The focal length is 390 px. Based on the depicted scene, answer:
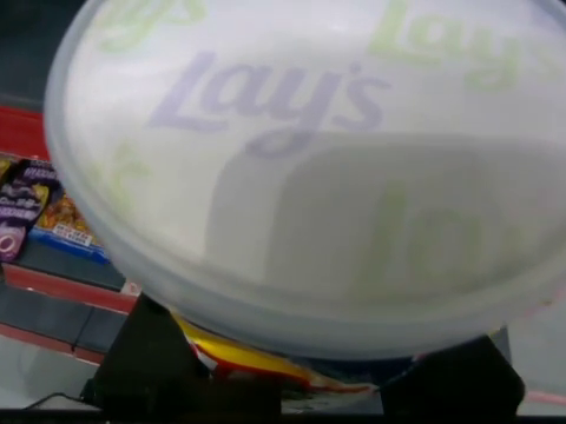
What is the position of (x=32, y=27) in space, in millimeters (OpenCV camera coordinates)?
(-238, -176, 350)

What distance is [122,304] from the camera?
25.67 inches

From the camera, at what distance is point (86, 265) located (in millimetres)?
651

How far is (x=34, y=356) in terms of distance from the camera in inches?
39.34

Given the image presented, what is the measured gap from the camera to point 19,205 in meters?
0.69

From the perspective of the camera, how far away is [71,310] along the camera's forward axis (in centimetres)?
99.7

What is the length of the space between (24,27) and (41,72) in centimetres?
7.8

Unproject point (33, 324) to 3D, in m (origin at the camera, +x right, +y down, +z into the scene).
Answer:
(-0.658, 0.298, 0.970)

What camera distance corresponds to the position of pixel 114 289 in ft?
2.10

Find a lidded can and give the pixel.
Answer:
(336, 177)

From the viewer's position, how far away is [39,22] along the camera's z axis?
0.35m

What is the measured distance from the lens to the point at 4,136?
293mm
